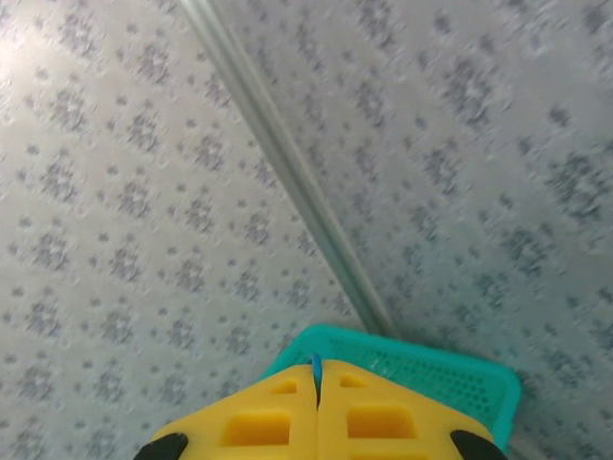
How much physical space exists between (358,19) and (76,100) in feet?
1.202

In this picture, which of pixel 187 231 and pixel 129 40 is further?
pixel 187 231

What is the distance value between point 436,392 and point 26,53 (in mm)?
629

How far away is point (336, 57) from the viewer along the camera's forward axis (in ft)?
1.215

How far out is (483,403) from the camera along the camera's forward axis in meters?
0.489

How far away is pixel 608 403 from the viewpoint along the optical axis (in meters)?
0.341

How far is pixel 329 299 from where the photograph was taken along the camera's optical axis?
70.3 centimetres

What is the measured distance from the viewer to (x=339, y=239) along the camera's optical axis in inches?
25.49

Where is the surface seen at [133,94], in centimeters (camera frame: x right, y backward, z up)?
(-21.6, -52.9, 17.0)

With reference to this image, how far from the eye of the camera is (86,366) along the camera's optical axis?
56.8 cm

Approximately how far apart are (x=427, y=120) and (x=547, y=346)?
22.2cm

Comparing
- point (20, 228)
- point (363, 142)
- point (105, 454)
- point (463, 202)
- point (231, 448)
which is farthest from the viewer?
point (105, 454)

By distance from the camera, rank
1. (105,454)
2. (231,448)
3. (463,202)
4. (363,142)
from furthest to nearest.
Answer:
(105,454) > (363,142) > (463,202) > (231,448)

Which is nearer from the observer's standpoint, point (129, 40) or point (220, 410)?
point (220, 410)

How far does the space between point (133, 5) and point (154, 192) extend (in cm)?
22.8

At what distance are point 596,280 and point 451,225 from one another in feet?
0.419

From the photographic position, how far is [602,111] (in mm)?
202

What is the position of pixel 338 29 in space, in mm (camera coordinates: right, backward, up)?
(26, -345, 164)

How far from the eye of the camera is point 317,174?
1.912 ft

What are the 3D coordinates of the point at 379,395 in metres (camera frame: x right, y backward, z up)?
(0.013, -0.075, -0.029)

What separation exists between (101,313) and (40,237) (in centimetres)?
12.3

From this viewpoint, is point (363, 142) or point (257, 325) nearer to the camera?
point (363, 142)

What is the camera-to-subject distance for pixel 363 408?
7.2 cm
